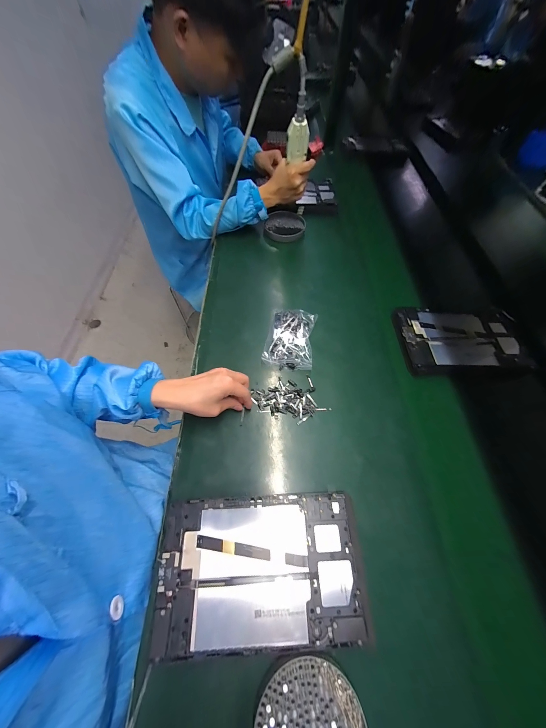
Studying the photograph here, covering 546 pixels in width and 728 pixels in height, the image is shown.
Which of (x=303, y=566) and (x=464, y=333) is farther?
(x=464, y=333)

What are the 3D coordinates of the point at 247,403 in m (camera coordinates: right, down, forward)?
(-0.043, 0.067, 0.401)

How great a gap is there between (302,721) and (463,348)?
591 mm

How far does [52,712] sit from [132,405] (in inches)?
10.38

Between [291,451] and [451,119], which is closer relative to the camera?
[291,451]

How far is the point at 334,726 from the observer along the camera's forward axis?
249mm

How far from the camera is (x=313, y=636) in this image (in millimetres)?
269

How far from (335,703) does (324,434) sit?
287 mm

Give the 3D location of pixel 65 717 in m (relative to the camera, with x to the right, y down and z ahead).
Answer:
(-0.178, 0.303, 0.205)

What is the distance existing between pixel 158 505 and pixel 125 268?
1723 millimetres

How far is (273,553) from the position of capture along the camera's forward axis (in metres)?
0.30

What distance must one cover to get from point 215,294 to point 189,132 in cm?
41.1

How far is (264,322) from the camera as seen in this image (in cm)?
54.5

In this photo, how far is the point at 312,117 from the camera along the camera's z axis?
43.41 inches

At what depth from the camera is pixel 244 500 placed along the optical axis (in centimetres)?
33.1

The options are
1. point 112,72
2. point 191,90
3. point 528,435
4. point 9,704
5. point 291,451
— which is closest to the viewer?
point 9,704

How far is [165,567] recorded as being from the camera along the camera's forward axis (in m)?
0.29

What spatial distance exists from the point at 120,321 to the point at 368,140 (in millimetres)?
1494

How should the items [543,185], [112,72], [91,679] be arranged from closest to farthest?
[91,679]
[112,72]
[543,185]

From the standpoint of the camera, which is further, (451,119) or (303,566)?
(451,119)

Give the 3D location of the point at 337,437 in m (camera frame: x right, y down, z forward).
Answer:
(0.109, 0.124, 0.403)

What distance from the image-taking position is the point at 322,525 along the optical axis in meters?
0.32

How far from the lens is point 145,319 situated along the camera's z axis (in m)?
1.42
